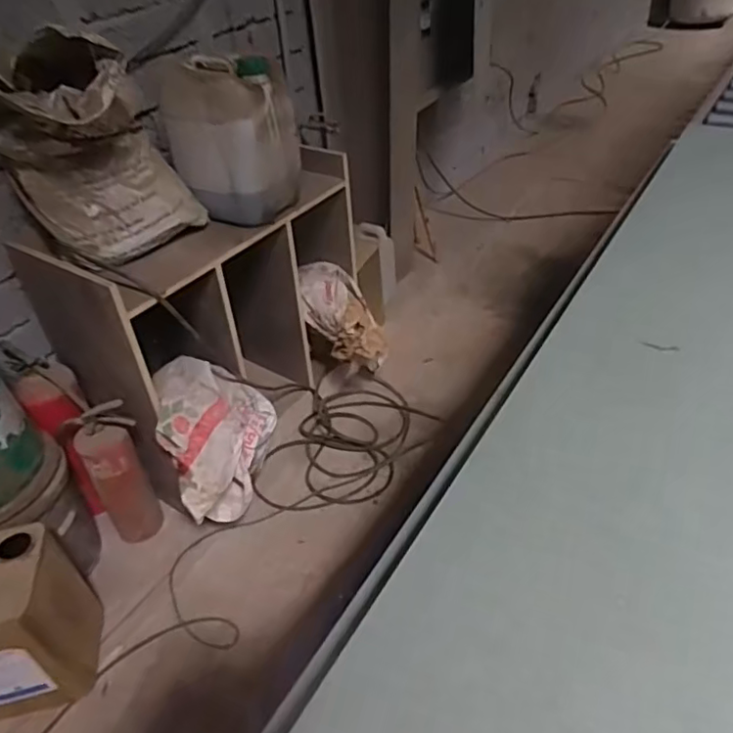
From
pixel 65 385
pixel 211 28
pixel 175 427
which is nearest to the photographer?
pixel 175 427

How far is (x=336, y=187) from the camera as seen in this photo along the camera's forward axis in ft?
6.07

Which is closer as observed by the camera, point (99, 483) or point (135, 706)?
point (135, 706)

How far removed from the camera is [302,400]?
210.8 centimetres

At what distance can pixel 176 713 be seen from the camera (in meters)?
1.49

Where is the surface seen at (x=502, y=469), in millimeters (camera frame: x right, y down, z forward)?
(177, 133, 794)

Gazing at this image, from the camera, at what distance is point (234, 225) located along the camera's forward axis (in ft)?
5.48

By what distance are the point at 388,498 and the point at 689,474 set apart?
1189mm

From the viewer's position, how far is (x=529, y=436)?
83.8cm

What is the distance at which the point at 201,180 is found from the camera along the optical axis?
163.8 cm

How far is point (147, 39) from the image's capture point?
5.942ft

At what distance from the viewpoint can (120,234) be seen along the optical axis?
4.841ft

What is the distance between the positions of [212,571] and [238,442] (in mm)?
411

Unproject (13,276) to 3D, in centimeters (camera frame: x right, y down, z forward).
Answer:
(-93.0, -23.7, 162.8)

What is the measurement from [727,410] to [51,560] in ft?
4.51

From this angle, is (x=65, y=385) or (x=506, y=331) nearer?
(x=65, y=385)

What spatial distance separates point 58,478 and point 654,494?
1.36 meters

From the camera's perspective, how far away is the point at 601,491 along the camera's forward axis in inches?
30.24

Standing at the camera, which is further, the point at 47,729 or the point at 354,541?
the point at 354,541

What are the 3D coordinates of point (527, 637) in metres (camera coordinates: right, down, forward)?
(0.166, 0.279, 0.630)

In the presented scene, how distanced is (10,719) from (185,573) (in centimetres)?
49.0

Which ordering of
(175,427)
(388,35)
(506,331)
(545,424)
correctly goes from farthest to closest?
(506,331) > (388,35) > (175,427) > (545,424)

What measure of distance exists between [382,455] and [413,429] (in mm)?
184
